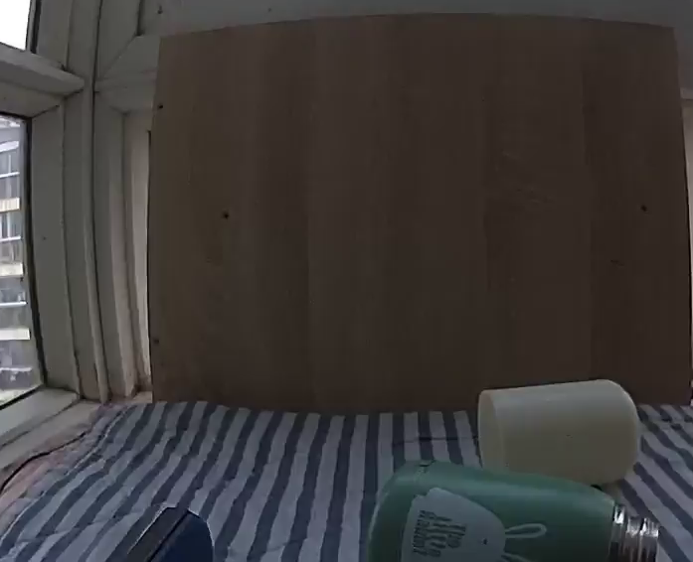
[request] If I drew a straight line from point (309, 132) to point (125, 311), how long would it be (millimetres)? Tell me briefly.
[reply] That's roughly 301mm.
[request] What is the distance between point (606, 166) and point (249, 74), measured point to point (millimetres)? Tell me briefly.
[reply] Roughly 371mm.
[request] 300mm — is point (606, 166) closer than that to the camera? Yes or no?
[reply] No
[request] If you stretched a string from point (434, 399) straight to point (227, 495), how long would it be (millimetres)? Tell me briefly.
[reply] That's roughly 245mm.
